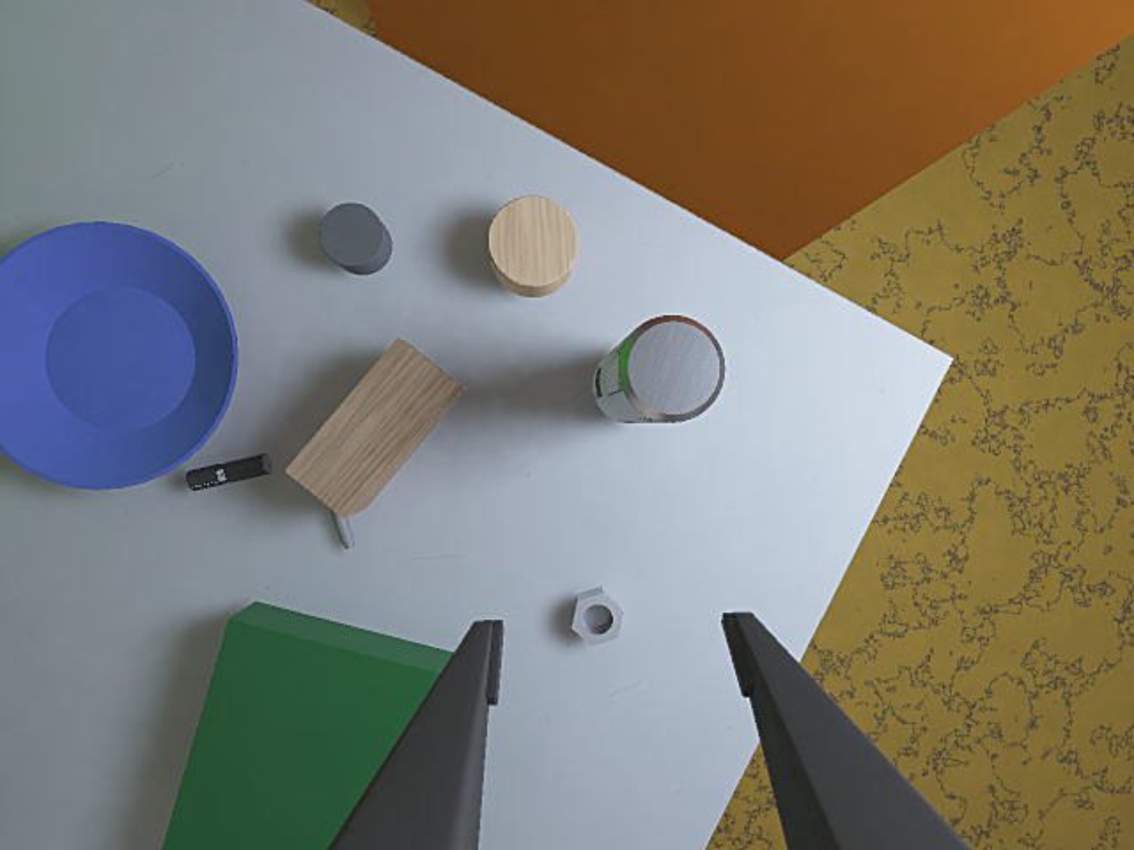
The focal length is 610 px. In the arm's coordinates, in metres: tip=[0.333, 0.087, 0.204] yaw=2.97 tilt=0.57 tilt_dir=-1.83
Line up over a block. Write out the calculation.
Block: pixel (374, 429)
Where the gripper would land: (559, 494)
Gap right in the image ≈ -0.113 m
Gap up in the image ≈ 0.049 m
Image right, in the arm's axes = (cos(yaw), sin(yaw)) = (cos(2.97), sin(2.97)) = (-0.985, 0.171)
Image up, in the arm's axes = (-sin(yaw), cos(yaw)) = (-0.171, -0.985)
Move = gap right × image right + gap up × image up = -0.113 × (-0.985, 0.171) + 0.049 × (-0.171, -0.985) = (0.103, -0.068) m
Goal = tip + move = (0.333, 0.087) + (0.103, -0.068) = (0.436, 0.019) m
Distance to move = √(0.103² + (-0.068)²) = 0.123 m
Lined up to begin with (within 0.02 m)? 0.123 ≥ 0.02, so no
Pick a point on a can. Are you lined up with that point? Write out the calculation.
Can: pixel (661, 372)
Where the gripper would land: (559, 494)
Gap right in the image ≈ 0.045 m
Gap up in the image ≈ 0.072 m
Image right, in the arm's axes = (cos(yaw), sin(yaw)) = (cos(2.97), sin(2.97)) = (-0.985, 0.171)
Image up, in the arm's axes = (-sin(yaw), cos(yaw)) = (-0.171, -0.985)
Move = gap right × image right + gap up × image up = 0.045 × (-0.985, 0.171) + 0.072 × (-0.171, -0.985) = (-0.057, -0.063) m
Goal = tip + move = (0.333, 0.087) + (-0.057, -0.063) = (0.276, 0.024) m
Distance to move = √((-0.057)² + (-0.063)²) = 0.085 m
Lined up (within 0.02 m)? 0.085 ≥ 0.02, so no
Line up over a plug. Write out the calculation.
Plug: pixel (342, 530)
Where the gripper would land: (559, 494)
Gap right in the image ≈ -0.146 m
Gap up in the image ≈ -0.017 m
Image right, in the arm's axes = (cos(yaw), sin(yaw)) = (cos(2.97), sin(2.97)) = (-0.985, 0.171)
Image up, in the arm's axes = (-sin(yaw), cos(yaw)) = (-0.171, -0.985)
Move = gap right × image right + gap up × image up = -0.146 × (-0.985, 0.171) + (-0.017) × (-0.171, -0.985) = (0.147, -0.008) m
Goal = tip + move = (0.333, 0.087) + (0.147, -0.008) = (0.480, 0.079) m
Distance to move = √(0.147² + (-0.008)²) = 0.147 m
Lined up to begin with (within 0.02 m)? 0.147 ≥ 0.02, so no
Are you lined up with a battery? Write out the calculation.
Battery: pixel (229, 471)
Where the gripper would land: (559, 494)
Gap right in the image ≈ -0.217 m
Gap up in the image ≈ 0.025 m
Image right, in the arm's axes = (cos(yaw), sin(yaw)) = (cos(2.97), sin(2.97)) = (-0.985, 0.171)
Image up, in the arm's axes = (-sin(yaw), cos(yaw)) = (-0.171, -0.985)
Move = gap right × image right + gap up × image up = -0.217 × (-0.985, 0.171) + 0.025 × (-0.171, -0.985) = (0.209, -0.062) m
Goal = tip + move = (0.333, 0.087) + (0.209, -0.062) = (0.542, 0.025) m
Distance to move = √(0.209² + (-0.062)²) = 0.218 m
Lined up (within 0.02 m)? 0.218 ≥ 0.02, so no
